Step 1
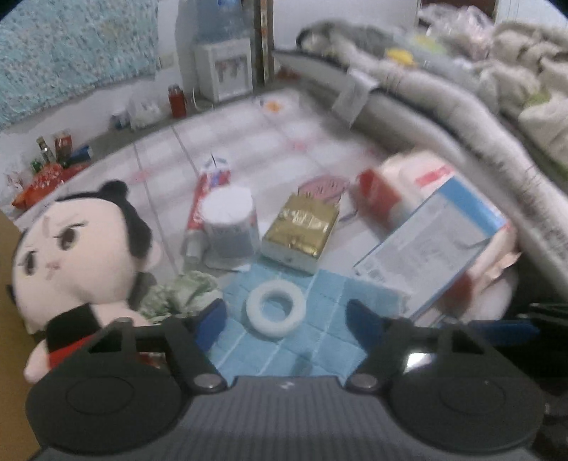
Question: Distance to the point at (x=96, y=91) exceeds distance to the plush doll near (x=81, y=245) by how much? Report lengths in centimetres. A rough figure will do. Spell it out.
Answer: ninety-one centimetres

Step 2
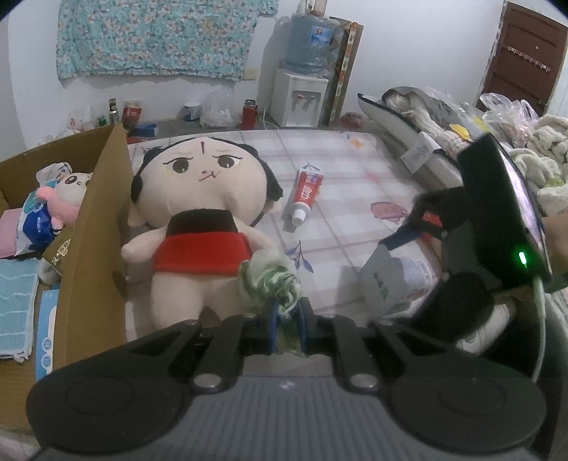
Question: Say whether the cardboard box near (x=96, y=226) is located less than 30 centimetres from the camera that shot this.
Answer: yes

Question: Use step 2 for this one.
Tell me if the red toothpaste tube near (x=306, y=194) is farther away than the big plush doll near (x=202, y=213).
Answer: yes

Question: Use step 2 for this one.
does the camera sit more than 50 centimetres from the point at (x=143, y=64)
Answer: yes

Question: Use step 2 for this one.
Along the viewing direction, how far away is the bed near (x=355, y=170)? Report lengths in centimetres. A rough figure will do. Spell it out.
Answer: forty-five centimetres

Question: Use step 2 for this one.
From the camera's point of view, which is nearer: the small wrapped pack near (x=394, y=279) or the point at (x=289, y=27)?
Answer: the small wrapped pack near (x=394, y=279)

